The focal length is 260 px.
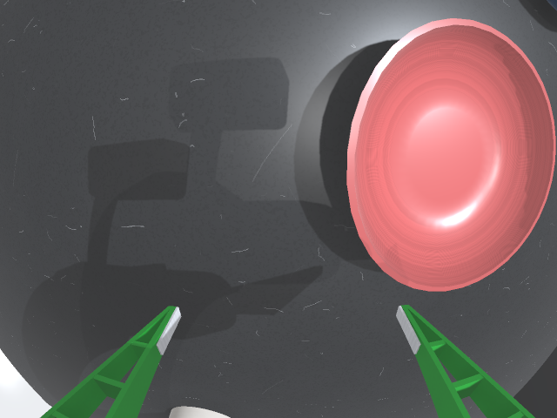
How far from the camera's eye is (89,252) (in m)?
0.152

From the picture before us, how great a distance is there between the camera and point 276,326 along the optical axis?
0.169 m

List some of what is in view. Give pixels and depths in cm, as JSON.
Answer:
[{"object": "bowl", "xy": [450, 155], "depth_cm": 12.0}]

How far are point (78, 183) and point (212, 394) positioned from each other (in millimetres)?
225

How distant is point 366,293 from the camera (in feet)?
0.516

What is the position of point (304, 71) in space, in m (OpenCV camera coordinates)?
(0.012, -0.065, 0.112)

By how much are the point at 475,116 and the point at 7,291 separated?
18.65 inches

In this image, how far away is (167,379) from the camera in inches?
8.06

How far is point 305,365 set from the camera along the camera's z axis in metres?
0.186

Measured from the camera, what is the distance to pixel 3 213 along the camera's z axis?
144mm

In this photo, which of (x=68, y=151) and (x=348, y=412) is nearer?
(x=68, y=151)

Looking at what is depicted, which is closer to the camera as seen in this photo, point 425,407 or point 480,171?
point 480,171

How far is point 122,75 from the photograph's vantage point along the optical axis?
11.1 centimetres

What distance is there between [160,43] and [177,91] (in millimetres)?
29

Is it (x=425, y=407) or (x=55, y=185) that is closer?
(x=55, y=185)

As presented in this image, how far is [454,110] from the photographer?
0.110 metres

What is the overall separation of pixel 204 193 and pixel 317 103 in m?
0.074

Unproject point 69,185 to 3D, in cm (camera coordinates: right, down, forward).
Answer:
(-13.9, -1.5, 13.4)
